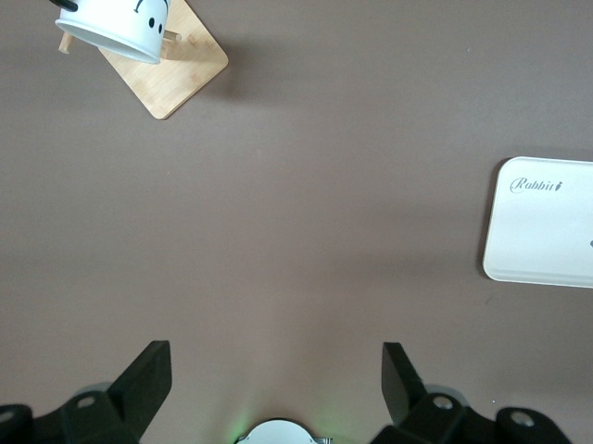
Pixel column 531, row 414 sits 3.8 in from the camera.
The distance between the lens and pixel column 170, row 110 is 23.8 in.
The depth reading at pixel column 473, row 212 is 24.8 in.
